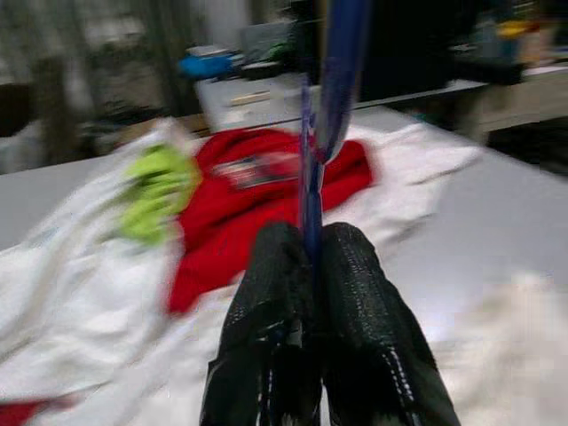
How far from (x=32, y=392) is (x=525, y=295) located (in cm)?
34.5

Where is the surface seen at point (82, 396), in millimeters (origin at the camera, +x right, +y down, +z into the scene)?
(-132, 123, 235)

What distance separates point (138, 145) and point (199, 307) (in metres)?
0.230

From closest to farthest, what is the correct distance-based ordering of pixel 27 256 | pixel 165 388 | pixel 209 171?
1. pixel 165 388
2. pixel 27 256
3. pixel 209 171

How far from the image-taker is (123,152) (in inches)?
16.51

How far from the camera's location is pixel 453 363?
0.679 feet

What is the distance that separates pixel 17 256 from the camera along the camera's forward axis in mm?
304

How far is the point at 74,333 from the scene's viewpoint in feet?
0.848

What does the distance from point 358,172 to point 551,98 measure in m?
0.819

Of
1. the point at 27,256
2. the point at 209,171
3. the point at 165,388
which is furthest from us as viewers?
the point at 209,171

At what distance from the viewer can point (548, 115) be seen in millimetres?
946

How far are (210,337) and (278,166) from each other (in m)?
0.201

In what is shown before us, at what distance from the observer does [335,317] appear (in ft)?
0.210

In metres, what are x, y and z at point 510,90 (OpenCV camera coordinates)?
(0.567, -0.295, 0.895)

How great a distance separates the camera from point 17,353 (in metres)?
0.254

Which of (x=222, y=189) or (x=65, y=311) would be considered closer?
(x=65, y=311)

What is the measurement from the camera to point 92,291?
0.903 ft

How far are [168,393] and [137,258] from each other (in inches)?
4.21

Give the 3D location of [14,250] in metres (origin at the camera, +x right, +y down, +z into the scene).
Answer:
(-0.234, 0.037, 0.313)

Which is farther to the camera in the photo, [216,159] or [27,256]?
[216,159]

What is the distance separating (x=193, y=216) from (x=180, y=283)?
72 millimetres

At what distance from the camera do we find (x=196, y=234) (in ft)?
1.049
